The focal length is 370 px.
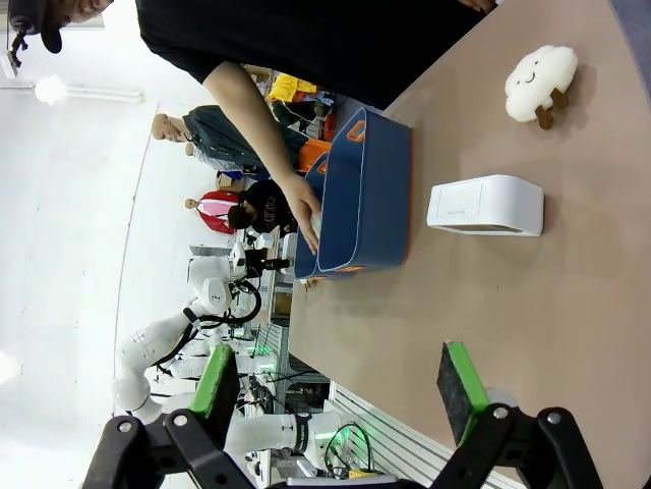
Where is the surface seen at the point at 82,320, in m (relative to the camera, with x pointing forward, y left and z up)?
(4.250, 3.363, -0.945)

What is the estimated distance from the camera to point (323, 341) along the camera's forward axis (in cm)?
94.2

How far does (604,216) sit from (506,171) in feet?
0.500

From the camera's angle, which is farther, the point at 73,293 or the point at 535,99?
the point at 73,293

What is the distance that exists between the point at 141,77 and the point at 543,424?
17.942 feet

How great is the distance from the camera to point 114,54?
145.00 inches

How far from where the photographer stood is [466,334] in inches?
16.97

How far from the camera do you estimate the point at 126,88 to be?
4.365 metres

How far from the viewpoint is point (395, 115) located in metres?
0.715

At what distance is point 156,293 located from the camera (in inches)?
199.49

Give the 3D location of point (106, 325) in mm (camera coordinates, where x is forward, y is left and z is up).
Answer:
(4431, 3068, -1024)

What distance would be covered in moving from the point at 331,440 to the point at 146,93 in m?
5.253

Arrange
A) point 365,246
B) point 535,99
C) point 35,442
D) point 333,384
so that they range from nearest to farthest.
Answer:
point 535,99
point 365,246
point 333,384
point 35,442

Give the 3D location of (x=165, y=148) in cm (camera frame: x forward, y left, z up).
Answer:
(525.1, 252.8, 162.7)

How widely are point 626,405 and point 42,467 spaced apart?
608.3 centimetres

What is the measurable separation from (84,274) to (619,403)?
5.460 metres

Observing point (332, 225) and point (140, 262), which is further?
point (140, 262)

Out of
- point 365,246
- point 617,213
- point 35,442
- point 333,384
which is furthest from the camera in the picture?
point 35,442

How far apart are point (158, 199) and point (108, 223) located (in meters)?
0.910

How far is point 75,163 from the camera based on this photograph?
4310 millimetres

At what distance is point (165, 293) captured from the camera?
513.7cm

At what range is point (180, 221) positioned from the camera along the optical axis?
212.01 inches

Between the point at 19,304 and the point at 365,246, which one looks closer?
the point at 365,246
